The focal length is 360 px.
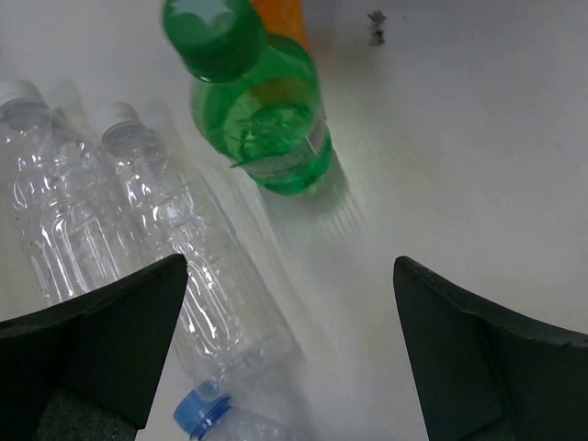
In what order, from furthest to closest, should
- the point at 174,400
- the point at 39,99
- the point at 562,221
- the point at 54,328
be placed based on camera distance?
1. the point at 39,99
2. the point at 174,400
3. the point at 562,221
4. the point at 54,328

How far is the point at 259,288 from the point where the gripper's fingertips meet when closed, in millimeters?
115

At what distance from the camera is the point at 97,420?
88 millimetres

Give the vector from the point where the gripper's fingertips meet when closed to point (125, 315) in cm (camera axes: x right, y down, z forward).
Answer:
(-4.4, 0.8, -4.9)

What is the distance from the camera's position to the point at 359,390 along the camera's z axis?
236 millimetres

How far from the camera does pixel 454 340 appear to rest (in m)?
0.089

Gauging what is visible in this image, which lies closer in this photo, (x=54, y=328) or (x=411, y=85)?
(x=54, y=328)

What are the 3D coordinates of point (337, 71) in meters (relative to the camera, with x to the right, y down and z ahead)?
(0.027, -0.111, 0.272)

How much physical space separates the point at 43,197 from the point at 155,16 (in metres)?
0.180

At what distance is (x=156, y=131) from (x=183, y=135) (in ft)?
0.078

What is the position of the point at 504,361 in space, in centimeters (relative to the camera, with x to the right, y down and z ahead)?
(3.8, 2.7, 6.7)

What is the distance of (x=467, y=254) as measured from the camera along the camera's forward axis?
238 millimetres

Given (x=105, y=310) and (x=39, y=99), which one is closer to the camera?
(x=105, y=310)

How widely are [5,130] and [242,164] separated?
0.886 feet

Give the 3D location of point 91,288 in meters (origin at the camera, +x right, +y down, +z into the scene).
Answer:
(-0.163, 0.055, 0.276)

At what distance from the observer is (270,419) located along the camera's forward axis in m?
0.242

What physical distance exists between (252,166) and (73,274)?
19.5 centimetres

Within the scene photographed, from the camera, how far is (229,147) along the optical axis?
0.166 metres

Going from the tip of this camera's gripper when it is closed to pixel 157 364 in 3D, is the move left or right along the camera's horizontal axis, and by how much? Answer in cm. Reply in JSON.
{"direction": "left", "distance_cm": 4.4}

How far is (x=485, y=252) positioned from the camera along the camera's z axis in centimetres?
23.7

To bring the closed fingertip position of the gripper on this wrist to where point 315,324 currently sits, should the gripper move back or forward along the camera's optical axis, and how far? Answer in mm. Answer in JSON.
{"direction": "forward", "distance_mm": 98}

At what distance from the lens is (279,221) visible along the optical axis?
0.262 meters

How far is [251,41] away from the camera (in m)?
0.120

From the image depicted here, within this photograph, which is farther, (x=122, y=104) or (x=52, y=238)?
(x=52, y=238)

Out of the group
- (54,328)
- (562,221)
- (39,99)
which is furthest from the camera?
(39,99)

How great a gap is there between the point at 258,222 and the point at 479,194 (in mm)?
154

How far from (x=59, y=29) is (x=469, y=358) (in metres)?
0.402
